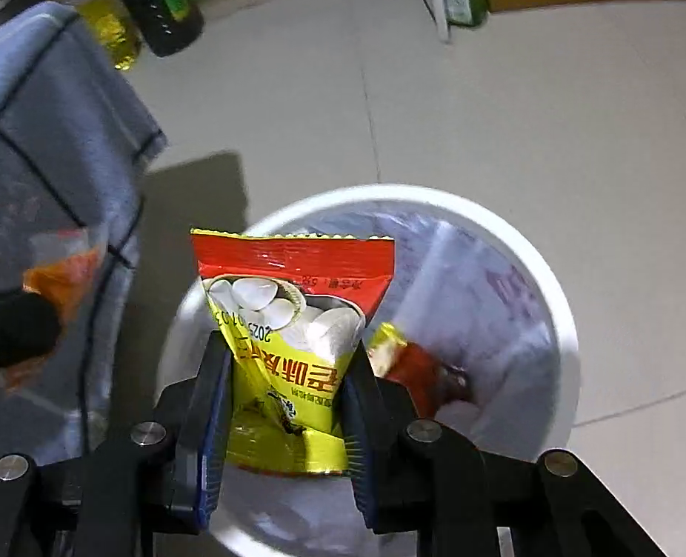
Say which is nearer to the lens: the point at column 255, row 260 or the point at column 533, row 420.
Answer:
the point at column 255, row 260
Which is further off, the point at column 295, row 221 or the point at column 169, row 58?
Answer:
the point at column 169, row 58
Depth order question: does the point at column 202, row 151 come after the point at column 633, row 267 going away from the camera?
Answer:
yes
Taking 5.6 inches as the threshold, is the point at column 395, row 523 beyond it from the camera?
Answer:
no
